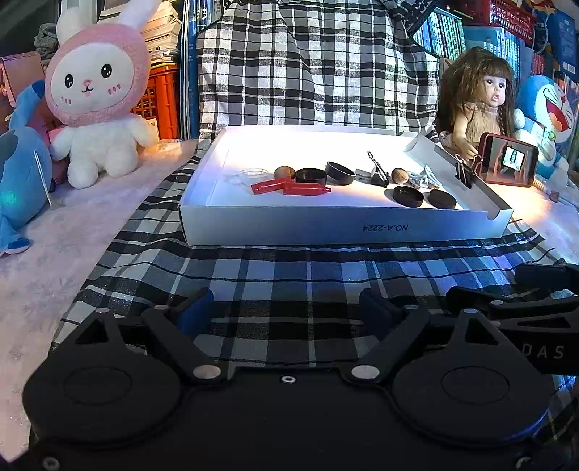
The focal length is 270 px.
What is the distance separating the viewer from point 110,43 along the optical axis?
0.23 m

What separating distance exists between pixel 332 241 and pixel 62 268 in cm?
23.0

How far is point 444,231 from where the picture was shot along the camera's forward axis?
0.20 m

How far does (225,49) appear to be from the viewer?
0.34 m

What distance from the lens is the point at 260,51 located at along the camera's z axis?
0.34 meters

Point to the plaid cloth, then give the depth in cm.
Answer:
(290, 275), 17.6 cm

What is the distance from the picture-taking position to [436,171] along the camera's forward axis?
31.8 centimetres

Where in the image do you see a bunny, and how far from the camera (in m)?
(96, 94), 0.251 m

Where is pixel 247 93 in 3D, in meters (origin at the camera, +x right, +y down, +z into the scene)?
(-0.059, -0.198, 0.363)

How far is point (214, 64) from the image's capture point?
13.26 inches

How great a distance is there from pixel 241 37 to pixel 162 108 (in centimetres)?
17.4

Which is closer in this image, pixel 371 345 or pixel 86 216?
pixel 371 345

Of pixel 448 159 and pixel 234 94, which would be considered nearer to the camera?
pixel 448 159

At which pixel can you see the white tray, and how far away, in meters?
(344, 226), 0.195 meters

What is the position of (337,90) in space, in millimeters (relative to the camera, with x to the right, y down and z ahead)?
(77, -212, 375)

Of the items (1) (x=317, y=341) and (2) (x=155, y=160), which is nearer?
(1) (x=317, y=341)

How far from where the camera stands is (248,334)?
0.14 metres

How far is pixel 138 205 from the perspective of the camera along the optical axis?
0.25 metres

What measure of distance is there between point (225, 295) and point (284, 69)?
1.093 feet

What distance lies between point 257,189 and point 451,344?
0.732 ft
